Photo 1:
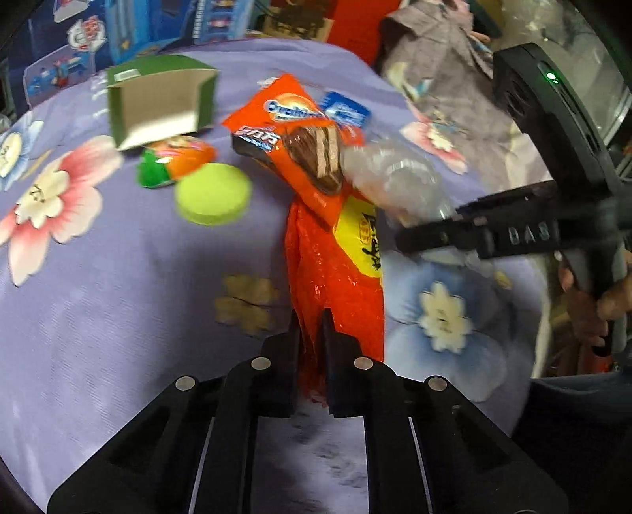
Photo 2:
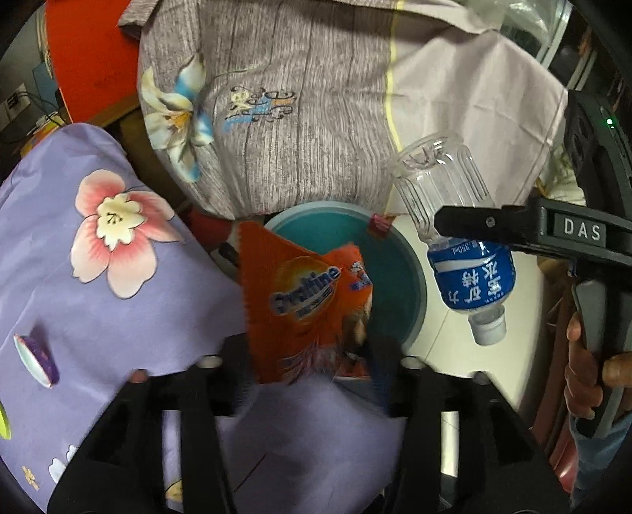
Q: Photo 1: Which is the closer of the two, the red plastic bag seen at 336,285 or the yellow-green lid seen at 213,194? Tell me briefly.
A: The red plastic bag is closer to the camera.
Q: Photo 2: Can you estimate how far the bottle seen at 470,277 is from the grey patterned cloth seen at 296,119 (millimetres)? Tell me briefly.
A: I'd say 321 mm.
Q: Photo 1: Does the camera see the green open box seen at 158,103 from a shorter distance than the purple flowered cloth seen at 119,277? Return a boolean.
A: false
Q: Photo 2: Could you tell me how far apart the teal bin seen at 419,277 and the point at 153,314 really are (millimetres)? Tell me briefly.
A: 309 mm or so.
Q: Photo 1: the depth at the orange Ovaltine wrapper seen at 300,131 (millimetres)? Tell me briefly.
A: Somewhere near 114 mm.
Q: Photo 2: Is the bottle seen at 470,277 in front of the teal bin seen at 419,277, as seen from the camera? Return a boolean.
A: true
